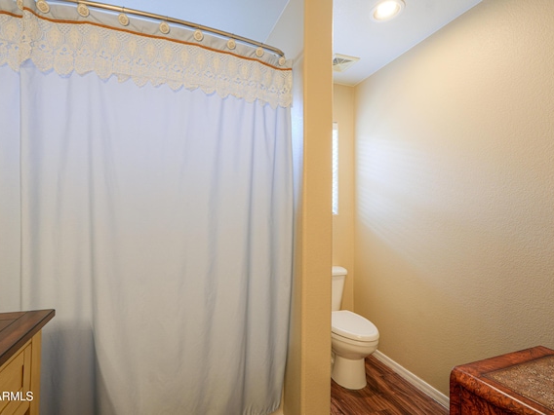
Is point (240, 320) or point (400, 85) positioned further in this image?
point (400, 85)

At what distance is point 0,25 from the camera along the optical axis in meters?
1.08

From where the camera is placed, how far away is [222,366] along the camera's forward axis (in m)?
1.40

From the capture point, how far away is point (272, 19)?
177 cm

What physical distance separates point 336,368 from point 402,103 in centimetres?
206

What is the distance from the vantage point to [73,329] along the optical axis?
1.19 metres

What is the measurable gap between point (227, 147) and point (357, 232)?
161 centimetres

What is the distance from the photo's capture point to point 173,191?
1348 mm

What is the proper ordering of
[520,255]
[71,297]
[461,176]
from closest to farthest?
[71,297]
[520,255]
[461,176]

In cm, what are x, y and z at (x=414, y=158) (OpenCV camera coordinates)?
(100, -36, 202)

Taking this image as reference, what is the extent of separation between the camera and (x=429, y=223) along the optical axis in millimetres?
1901

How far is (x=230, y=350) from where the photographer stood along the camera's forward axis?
1419 mm

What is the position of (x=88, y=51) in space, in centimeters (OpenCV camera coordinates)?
(-82, -68, 120)

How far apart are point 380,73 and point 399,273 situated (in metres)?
1.66

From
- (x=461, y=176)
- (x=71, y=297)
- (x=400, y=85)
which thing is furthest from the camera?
(x=400, y=85)

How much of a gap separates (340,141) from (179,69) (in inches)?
65.8

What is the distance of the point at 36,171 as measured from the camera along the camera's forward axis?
1148mm

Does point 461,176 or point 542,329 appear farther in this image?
point 461,176

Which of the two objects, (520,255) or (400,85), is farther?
(400,85)

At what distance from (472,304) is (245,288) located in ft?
4.39

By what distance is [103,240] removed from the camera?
1.23m

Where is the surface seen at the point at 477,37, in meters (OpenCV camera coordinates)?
(1.17, -0.99, 1.61)

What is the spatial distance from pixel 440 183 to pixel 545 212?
571mm
